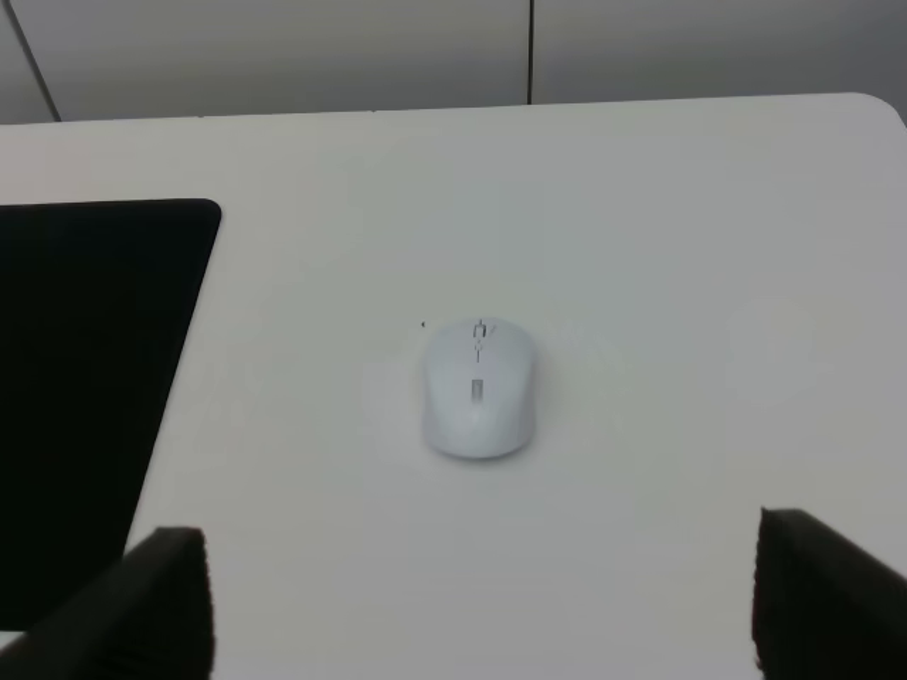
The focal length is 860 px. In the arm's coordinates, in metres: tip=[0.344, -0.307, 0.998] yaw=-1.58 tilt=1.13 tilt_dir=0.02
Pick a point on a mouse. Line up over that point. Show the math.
Mouse: pixel (479, 386)
Where the gripper would land: below the image
Gap right in the image ≈ 0.007 m
Gap up in the image ≈ 0.233 m
Image right, in the arm's axes = (cos(yaw), sin(yaw)) = (cos(-1.58), sin(-1.58)) = (-0.009, -1.000)
Image up, in the arm's axes = (-sin(yaw), cos(yaw)) = (1.000, -0.009)
Move = gap right * image right + gap up * image up = 0.007 * (-0.009, -1.000) + 0.233 * (1.000, -0.009) = (0.233, -0.009) m
Target = tip + move = (0.344, -0.307) + (0.233, -0.009) = (0.577, -0.316) m
Length of the move = sqrt(0.233^2 + (-0.009)^2) = 0.233 m
Already lined up (within 0.02 m)? 0.233 >= 0.02, so no
